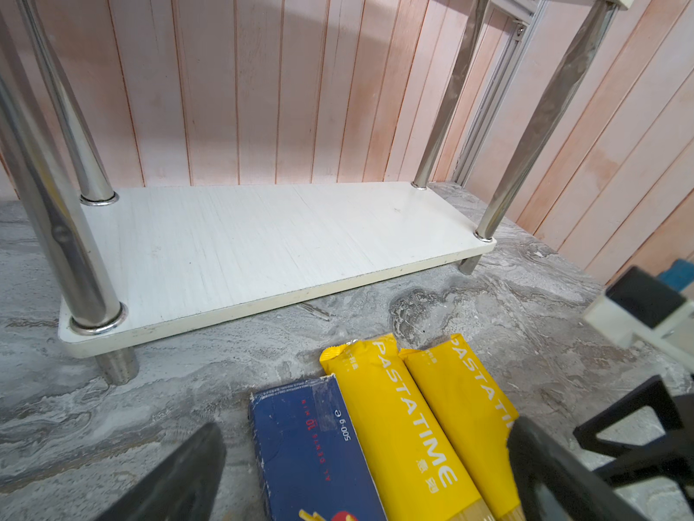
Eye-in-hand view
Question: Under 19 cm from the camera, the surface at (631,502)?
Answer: no

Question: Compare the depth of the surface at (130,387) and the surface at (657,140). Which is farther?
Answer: the surface at (657,140)

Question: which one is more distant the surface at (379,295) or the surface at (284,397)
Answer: the surface at (379,295)

